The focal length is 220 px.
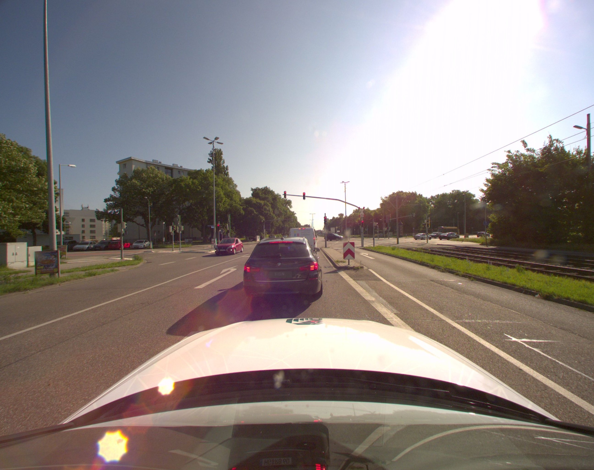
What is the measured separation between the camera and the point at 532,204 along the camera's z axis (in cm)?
2242

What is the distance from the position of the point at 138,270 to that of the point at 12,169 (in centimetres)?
1962

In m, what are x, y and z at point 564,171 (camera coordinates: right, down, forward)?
(22.31, -5.21, 18.81)

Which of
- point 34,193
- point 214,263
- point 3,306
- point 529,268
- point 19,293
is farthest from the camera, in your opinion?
point 34,193

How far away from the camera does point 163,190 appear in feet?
156

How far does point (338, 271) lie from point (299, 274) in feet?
15.1

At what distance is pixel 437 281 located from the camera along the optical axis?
7.23 m

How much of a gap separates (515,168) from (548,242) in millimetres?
7928

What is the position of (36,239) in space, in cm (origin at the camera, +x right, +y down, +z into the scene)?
(-5605, 114, 4705)

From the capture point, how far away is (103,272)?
412 inches

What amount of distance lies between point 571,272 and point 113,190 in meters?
65.1

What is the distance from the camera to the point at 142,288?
714 centimetres

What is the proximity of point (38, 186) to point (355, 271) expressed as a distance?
31.1 metres

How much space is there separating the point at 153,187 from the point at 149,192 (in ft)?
18.4

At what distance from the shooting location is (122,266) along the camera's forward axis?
13.4 m

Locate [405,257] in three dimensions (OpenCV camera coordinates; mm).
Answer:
(6242, 1399, 13362)

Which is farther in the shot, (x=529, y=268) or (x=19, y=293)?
(x=529, y=268)

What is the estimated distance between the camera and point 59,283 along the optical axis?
8.18 metres

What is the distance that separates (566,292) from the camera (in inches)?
204

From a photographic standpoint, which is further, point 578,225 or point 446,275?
point 578,225

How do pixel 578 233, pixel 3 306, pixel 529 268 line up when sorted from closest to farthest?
pixel 3 306 → pixel 529 268 → pixel 578 233

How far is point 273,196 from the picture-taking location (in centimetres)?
6914

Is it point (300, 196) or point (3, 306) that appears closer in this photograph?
point (3, 306)
